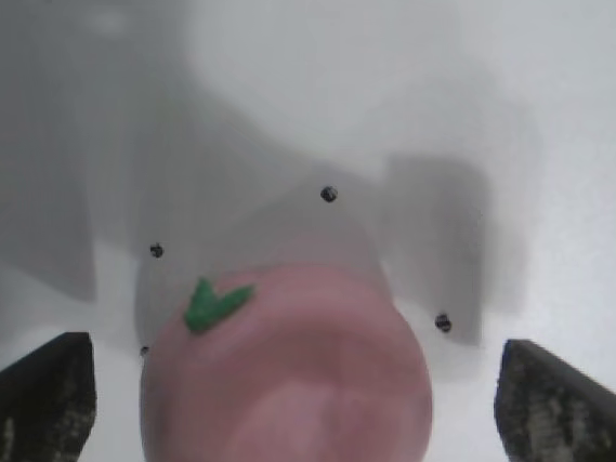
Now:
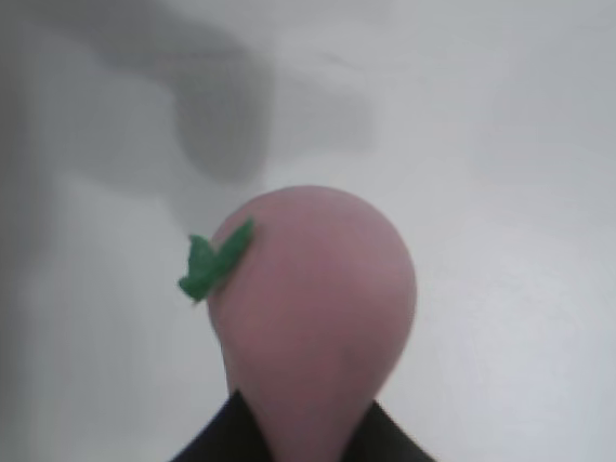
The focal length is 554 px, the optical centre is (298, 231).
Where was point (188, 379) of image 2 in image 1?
[109, 441]
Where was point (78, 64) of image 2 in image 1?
out of view
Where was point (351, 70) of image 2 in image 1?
out of view
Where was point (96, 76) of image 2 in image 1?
out of view
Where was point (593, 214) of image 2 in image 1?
out of view
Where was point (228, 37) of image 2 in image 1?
out of view
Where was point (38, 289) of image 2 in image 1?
out of view
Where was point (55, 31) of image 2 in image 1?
out of view
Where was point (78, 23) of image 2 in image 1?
out of view
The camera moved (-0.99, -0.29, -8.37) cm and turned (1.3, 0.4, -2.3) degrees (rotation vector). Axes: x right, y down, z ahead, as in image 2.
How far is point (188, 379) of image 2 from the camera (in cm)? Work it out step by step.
Match in image 1: (109, 441)
Lens distortion: small
Corrected for the turn = (109, 441) rotated by (-1.3, -0.4, 2.3) degrees = (94, 448)
Shift in x = 94 - 188 = -94 px
Pixels from centre = 94 - 298 = -204 px
Depth = (focal length * move right - pixels from centre * move ahead) / shift = (554 * (-0.99) - (-204) * (-8.37)) / (-94) = (-548.46 - 1707.48) / (-94) = -2255.94 / (-94) = 24.0 cm
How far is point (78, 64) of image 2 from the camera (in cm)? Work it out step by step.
Match in image 1: out of view, so can't triangulate
Depth ~ 21.6 cm
